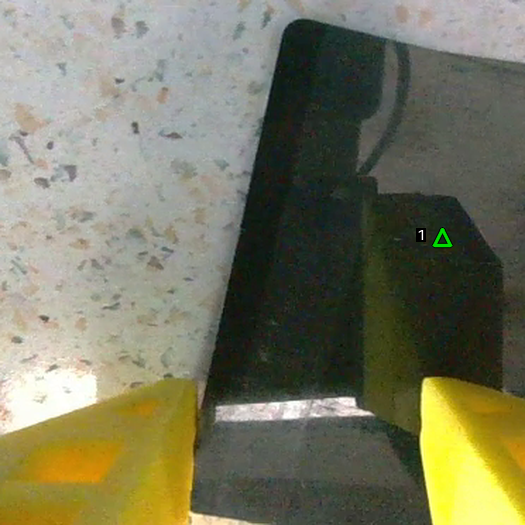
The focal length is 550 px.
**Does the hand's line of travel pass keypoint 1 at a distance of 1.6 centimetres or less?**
No

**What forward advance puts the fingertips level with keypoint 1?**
0.7 centimetres

